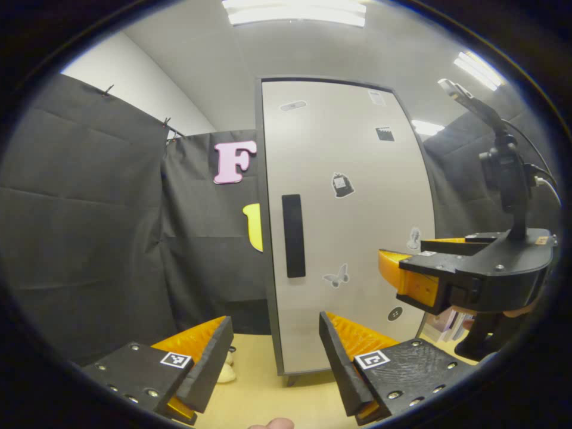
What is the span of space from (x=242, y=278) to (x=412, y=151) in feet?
3.090

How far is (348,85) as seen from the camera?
37.0 centimetres

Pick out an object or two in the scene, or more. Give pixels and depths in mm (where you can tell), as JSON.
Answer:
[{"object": "cabinet", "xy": [350, 226], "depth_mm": 334}, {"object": "long black handle", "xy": [294, 236], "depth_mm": 299}, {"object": "pale wood bench", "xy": [260, 398]}]

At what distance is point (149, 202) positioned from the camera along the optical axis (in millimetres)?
860

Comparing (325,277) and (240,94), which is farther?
(240,94)

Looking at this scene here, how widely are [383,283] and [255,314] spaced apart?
801 mm

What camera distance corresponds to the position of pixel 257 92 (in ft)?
1.175

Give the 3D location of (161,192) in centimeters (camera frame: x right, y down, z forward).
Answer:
(-75.3, -15.8, 97.2)

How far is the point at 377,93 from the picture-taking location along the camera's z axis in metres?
0.372

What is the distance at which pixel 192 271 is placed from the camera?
886mm

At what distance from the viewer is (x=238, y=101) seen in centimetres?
196.0

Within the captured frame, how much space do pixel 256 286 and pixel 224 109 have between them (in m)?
2.416

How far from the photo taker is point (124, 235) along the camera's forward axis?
2.144 feet

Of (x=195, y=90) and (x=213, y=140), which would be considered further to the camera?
(x=195, y=90)

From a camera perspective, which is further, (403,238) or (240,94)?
(240,94)

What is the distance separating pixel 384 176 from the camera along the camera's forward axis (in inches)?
13.66

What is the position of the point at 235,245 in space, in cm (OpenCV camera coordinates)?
(-25.9, 18.5, 95.0)

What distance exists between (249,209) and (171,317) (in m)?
0.845
